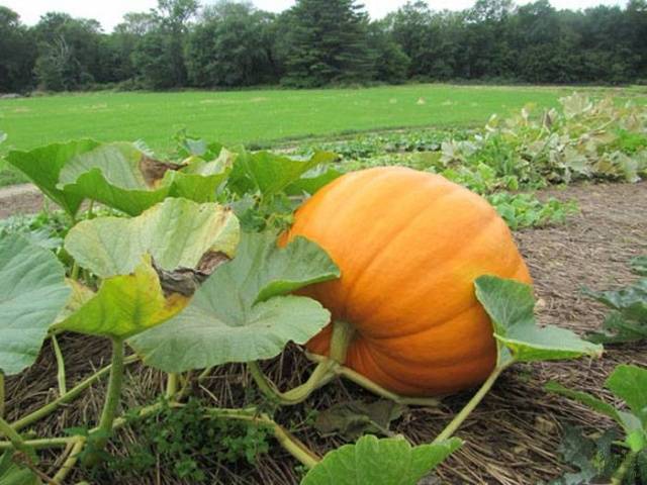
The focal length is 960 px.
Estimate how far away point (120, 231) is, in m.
1.662
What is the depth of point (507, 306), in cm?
185.6
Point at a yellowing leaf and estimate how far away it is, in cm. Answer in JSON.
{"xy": [125, 305], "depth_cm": 142.6}
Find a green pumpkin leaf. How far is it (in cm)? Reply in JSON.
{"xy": [244, 308], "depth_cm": 173.2}
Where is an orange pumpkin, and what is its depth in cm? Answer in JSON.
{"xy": [409, 276], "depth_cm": 191.1}
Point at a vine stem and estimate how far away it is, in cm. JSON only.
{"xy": [109, 401], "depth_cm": 164.0}
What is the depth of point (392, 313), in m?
1.910
